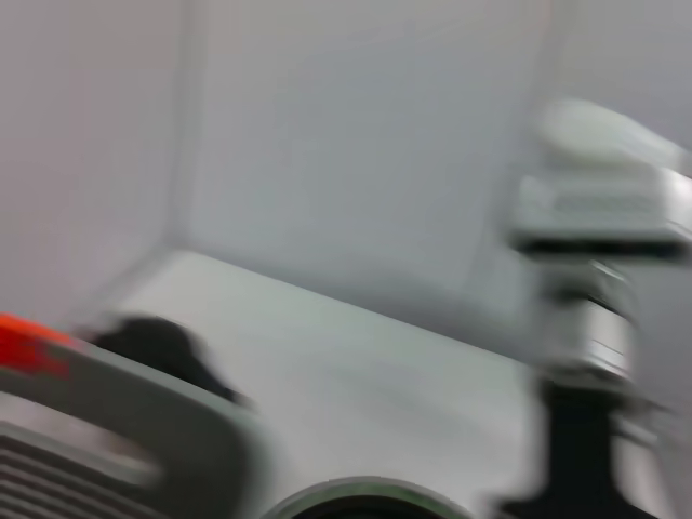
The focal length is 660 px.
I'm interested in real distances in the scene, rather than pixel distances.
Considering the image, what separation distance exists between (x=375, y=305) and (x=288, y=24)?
364 millimetres

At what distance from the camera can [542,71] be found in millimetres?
726

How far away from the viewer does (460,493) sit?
1.918ft

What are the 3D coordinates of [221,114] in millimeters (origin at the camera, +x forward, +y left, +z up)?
(799, 142, 182)

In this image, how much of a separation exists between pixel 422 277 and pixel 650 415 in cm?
34.7

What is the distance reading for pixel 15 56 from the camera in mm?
483

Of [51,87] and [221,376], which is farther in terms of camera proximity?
[221,376]

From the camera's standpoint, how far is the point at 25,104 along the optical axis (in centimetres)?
50.8

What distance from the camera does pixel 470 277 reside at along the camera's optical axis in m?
0.83

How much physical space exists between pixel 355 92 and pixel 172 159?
0.779 feet

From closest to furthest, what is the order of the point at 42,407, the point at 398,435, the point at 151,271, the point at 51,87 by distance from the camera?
the point at 42,407
the point at 51,87
the point at 398,435
the point at 151,271

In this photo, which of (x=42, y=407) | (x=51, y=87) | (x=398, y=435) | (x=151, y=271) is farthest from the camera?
(x=151, y=271)

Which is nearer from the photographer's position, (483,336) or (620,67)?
(620,67)

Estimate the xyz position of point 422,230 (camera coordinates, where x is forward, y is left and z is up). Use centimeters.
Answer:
(81.8, -10.4, 4.1)

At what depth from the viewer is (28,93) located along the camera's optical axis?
20.00 inches

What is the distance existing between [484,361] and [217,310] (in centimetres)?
32.8

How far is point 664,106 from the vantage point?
28.32 inches

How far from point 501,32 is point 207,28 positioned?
32.9 cm

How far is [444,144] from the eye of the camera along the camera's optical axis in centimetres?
77.2

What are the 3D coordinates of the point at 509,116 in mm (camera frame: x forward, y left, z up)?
(749, -193, 167)

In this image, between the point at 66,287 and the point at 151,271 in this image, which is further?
the point at 151,271

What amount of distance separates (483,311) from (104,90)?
0.52 metres

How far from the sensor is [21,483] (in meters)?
0.35
